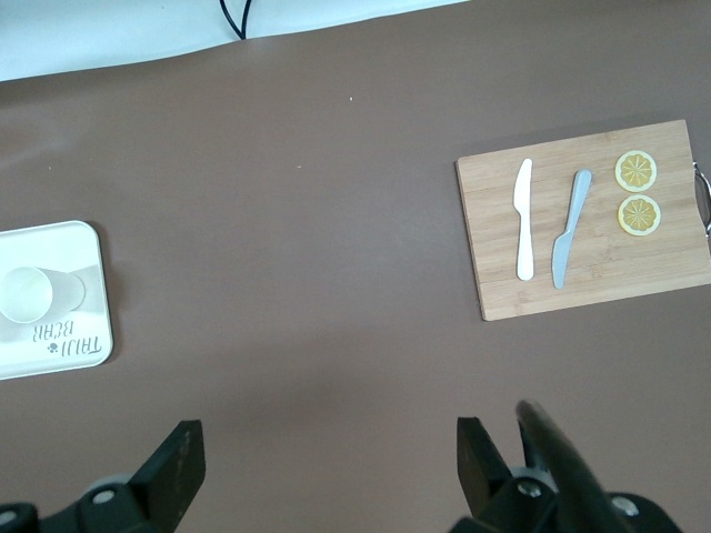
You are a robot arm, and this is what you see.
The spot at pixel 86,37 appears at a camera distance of 25.8 in.
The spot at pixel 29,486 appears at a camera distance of 25.5 in.
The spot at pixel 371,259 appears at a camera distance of 25.1 in.
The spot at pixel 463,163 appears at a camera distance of 24.5 in.
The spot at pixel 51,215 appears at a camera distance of 25.7 in.
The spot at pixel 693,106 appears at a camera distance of 24.6 in.
